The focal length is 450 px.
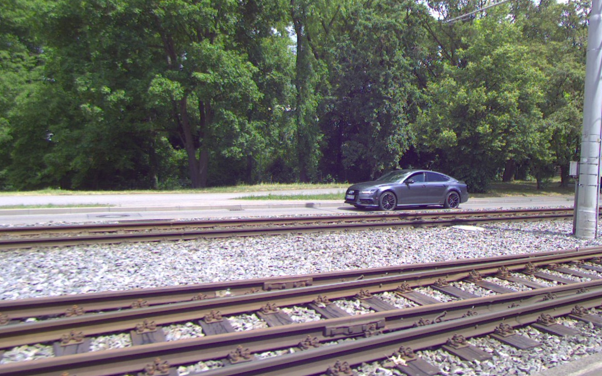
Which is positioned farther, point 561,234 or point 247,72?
point 247,72

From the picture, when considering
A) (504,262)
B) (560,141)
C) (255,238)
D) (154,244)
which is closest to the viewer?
(504,262)

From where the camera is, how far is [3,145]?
30940mm

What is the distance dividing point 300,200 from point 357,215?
4.70m

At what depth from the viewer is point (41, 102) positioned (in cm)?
2993

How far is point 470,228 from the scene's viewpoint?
1019cm

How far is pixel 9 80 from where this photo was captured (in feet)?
99.6

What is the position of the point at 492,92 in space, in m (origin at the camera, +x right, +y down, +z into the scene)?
(9.36, -4.50, 21.23)

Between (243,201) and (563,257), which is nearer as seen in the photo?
(563,257)

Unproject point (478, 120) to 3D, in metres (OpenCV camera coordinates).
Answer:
(8.93, -3.27, 21.83)

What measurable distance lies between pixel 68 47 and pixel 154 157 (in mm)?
18274

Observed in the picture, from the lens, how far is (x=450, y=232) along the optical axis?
9.60 metres

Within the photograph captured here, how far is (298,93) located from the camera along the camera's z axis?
30053mm

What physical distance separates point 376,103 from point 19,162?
903 inches

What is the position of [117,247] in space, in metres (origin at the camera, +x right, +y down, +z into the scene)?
(-2.93, 0.92, 7.57)

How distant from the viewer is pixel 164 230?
869 centimetres

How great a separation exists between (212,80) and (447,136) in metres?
11.4

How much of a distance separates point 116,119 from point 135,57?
19.9ft

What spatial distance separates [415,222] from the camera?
11.1 metres

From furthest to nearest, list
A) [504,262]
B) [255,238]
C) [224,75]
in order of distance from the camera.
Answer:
[224,75]
[255,238]
[504,262]

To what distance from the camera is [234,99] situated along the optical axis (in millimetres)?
23296

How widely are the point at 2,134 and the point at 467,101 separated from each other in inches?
1086

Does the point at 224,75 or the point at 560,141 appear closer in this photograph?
the point at 224,75
